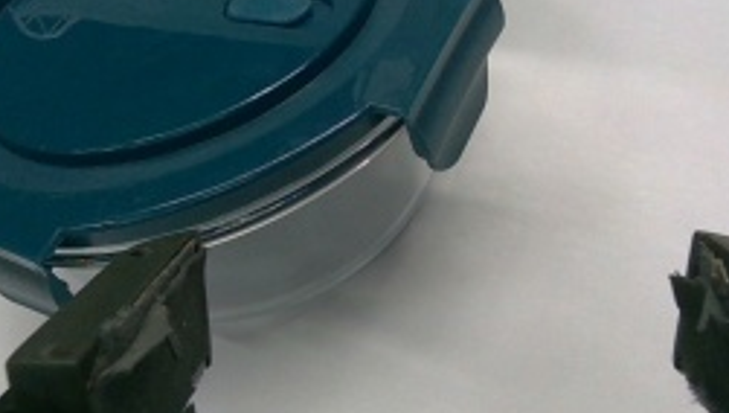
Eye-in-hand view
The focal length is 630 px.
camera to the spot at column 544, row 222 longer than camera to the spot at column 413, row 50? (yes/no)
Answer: Yes
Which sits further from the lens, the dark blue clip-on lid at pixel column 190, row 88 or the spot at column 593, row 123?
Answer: As for the spot at column 593, row 123 and the dark blue clip-on lid at pixel column 190, row 88, the farther away is the spot at column 593, row 123.
